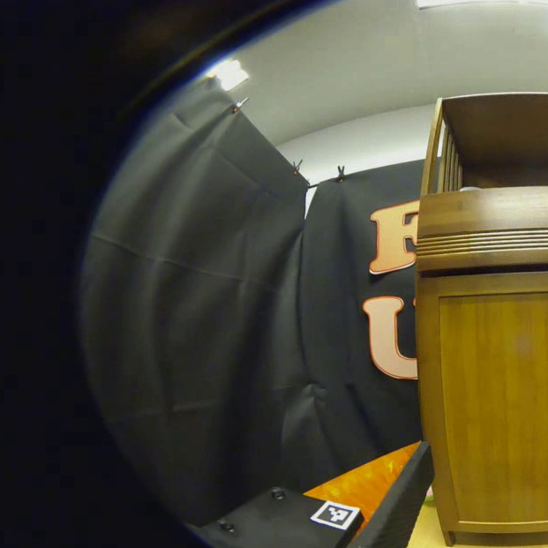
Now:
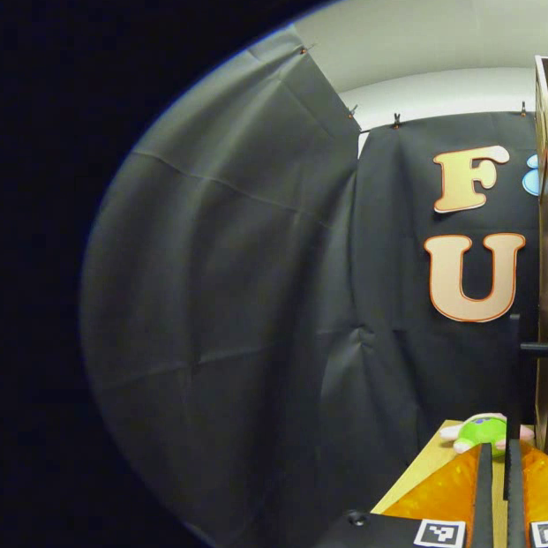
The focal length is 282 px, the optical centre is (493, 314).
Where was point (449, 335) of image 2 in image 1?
[392, 390]
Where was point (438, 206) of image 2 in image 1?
[372, 267]
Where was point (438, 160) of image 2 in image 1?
[374, 217]
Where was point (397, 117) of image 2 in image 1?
[341, 170]
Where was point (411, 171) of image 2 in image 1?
[352, 229]
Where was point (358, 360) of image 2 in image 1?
[313, 412]
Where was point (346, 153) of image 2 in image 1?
[292, 213]
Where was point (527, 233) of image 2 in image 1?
hidden
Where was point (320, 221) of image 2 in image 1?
[268, 287]
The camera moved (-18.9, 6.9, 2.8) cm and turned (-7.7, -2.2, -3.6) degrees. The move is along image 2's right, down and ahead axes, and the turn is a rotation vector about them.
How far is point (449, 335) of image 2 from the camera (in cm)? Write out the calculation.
In image 1: (392, 390)
Lens distortion: too large to triangulate
Depth by eye: about 94.1 cm
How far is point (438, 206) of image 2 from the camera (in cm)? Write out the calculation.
In image 1: (372, 267)
Lens distortion: too large to triangulate
Depth by eye: about 90.7 cm
